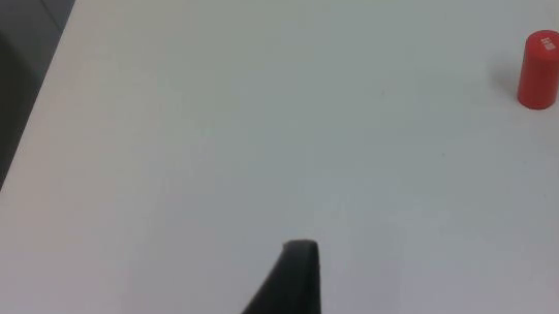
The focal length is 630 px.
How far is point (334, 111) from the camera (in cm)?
50.0
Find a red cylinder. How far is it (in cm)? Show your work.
Position in the image: (545, 53)
Endpoints: (531, 107), (550, 30)
Size in the image = √((550 − 531)² + (107 − 30)²) = 79 px
True size ≈ 6.1 cm
Distance from the camera = focal length × true size / size in the image = 630 × 6.1 / 79 = 48.6 cm
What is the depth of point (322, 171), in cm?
46.3
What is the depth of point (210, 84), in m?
0.531
